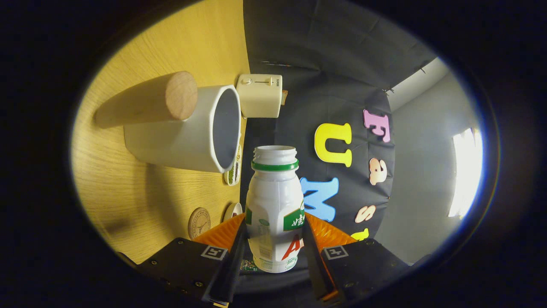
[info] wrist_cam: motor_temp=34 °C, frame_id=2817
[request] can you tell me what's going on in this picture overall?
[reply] it's a fisheye view from a gripper that has a bottle between its fingers. there's a wooden surface with some pale containers and round pieces on one side, and a dark surface with colourful letters on the other.
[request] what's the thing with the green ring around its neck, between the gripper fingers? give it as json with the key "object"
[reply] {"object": "bottle"}
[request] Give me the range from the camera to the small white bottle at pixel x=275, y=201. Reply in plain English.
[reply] Close to 10.1 cm.
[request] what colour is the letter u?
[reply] yellow
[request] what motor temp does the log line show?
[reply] 34 °c
